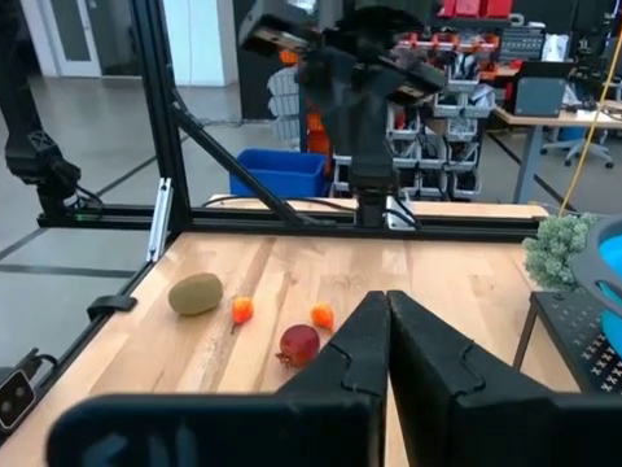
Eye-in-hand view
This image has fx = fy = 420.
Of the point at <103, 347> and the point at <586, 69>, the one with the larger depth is the point at <586, 69>.
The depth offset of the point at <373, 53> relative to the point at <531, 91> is -1.694 m.
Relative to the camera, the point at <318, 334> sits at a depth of 0.545 m.
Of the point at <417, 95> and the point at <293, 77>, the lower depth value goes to the point at <417, 95>.
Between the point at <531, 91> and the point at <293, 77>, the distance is 1.446 m.
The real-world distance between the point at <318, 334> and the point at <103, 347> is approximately 0.269 m.
